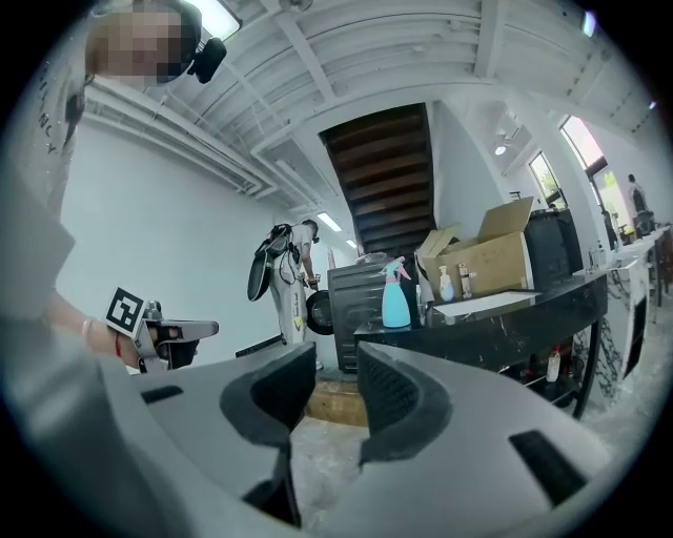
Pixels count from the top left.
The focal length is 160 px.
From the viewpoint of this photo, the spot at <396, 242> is 9 ft away.
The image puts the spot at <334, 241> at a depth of 14 ft.
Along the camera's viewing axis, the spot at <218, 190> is 5 ft out.
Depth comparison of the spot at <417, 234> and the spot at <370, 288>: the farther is the spot at <417, 234>.
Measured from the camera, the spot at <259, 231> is 7 ft away.
